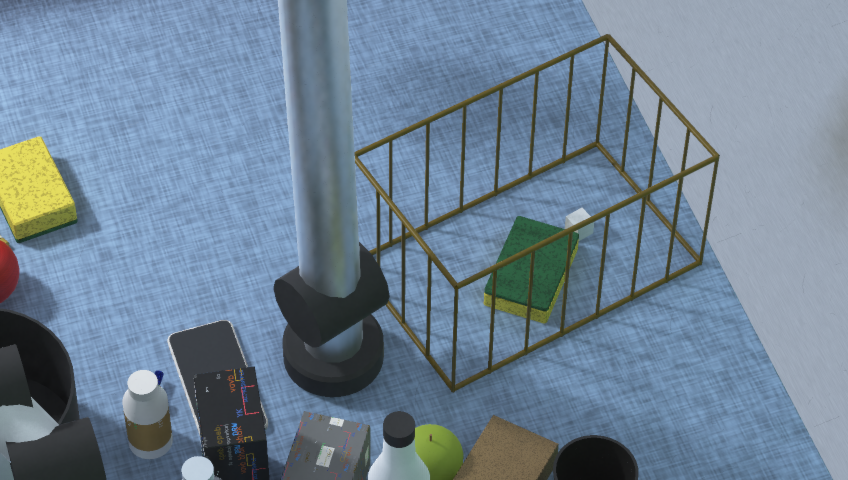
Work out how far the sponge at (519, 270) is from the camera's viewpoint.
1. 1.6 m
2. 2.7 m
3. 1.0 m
2. 2.7 m
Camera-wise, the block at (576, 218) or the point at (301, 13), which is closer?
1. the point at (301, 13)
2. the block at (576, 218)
1. the point at (301, 13)
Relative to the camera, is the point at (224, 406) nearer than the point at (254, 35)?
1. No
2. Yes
2. Yes
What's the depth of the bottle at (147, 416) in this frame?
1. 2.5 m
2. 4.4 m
1. 2.5 m
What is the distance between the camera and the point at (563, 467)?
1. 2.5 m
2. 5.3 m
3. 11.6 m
1. 2.5 m
